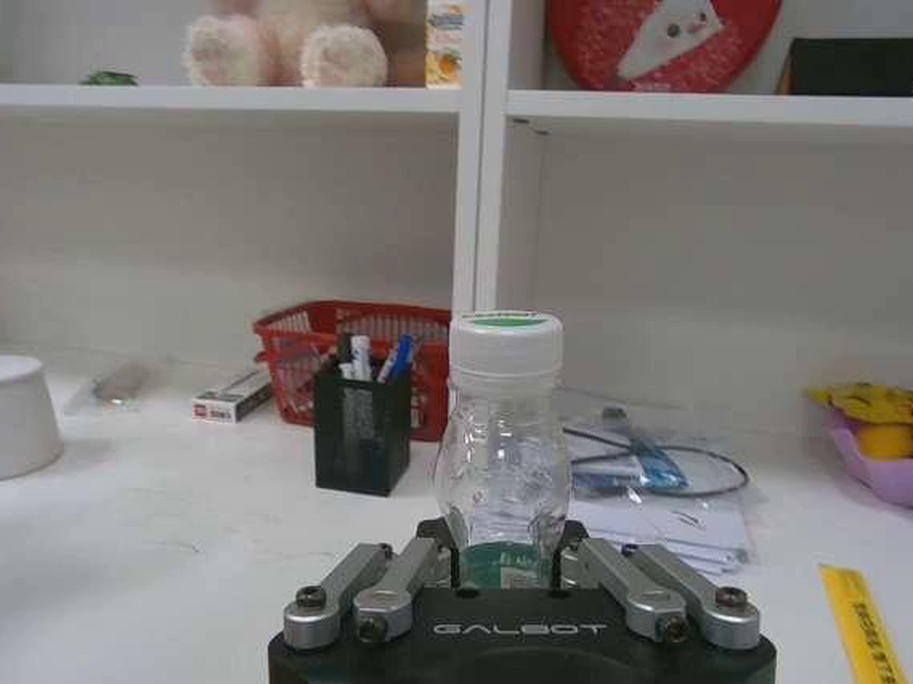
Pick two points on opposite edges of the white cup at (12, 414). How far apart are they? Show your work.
Physical size ≈ 11.6 cm
Edge pixels: (12, 355), (12, 477)
Apparent size = 477 - 355 = 122 px
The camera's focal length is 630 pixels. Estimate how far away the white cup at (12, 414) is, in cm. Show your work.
Distance from the camera = focal length · physical size / apparent size = 630 · 11.6 / 122 = 59.9 cm
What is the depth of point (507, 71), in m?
0.49
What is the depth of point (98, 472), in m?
0.59
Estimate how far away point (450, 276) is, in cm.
79.6
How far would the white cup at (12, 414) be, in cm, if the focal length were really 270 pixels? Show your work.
Distance from the camera = focal length · physical size / apparent size = 270 · 11.6 / 122 = 25.7 cm
